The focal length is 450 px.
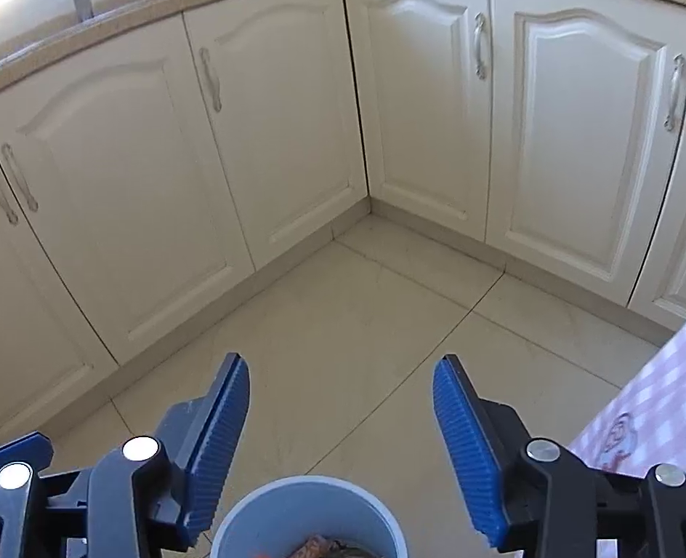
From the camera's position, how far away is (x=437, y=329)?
1038mm

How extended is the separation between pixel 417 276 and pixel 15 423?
107.6 centimetres

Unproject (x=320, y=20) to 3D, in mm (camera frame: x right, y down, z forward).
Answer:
(-51, -606, 928)

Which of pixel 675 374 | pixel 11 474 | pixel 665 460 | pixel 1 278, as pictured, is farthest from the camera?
pixel 1 278

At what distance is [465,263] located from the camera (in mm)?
1187

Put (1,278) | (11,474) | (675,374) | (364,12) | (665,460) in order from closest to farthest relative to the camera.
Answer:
(11,474) < (665,460) < (675,374) < (1,278) < (364,12)

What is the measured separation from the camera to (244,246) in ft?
3.565

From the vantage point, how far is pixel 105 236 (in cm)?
79.9

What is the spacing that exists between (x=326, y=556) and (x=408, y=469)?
23.9 cm

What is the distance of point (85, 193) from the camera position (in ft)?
2.397

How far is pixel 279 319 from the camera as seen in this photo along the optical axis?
1.125 metres

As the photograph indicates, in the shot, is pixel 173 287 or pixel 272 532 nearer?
pixel 272 532

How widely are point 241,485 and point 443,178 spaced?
2.798 ft

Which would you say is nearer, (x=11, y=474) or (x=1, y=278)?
(x=11, y=474)

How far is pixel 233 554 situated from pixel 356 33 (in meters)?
1.111

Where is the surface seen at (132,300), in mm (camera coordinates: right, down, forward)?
(-462, 51, 910)

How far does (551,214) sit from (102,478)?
39.34 inches

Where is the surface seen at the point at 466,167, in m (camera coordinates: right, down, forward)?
(0.295, -0.262, 1.014)

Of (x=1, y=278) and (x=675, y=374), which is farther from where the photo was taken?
(x=1, y=278)

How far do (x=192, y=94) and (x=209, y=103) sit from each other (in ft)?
0.154

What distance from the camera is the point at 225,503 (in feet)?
2.561

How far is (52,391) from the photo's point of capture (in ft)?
2.743

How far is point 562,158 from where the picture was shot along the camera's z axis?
0.810 metres
